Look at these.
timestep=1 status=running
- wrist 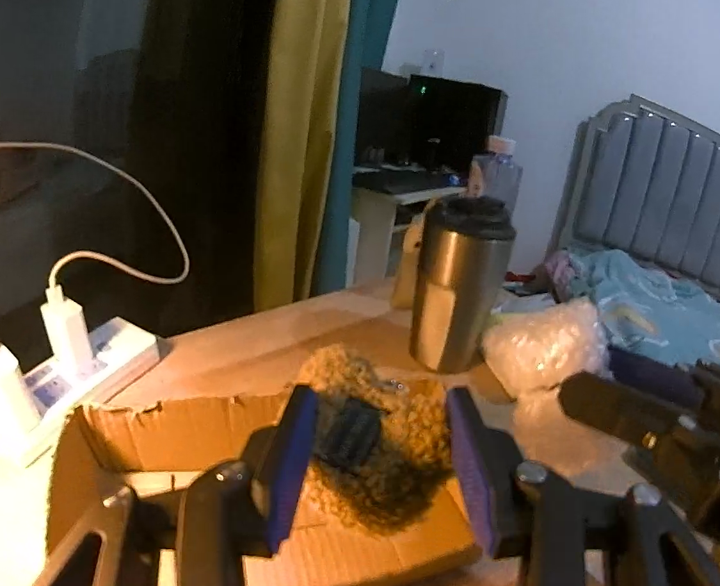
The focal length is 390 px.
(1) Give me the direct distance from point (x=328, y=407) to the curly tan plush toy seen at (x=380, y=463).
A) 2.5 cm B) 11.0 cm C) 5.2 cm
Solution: A
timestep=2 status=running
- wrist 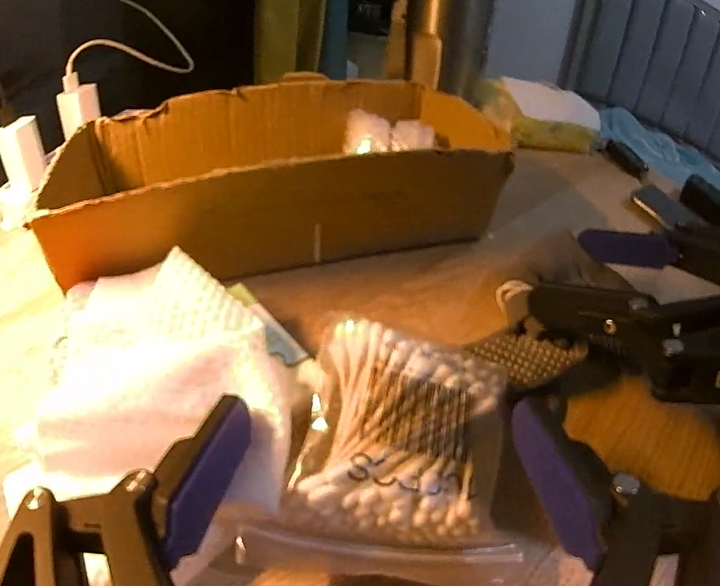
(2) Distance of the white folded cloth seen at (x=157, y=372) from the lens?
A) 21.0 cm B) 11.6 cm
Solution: B
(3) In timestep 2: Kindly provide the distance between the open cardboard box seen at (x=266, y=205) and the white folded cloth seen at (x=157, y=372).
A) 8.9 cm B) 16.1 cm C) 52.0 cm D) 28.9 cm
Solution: A
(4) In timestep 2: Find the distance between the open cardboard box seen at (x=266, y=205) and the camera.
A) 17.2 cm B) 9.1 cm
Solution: A
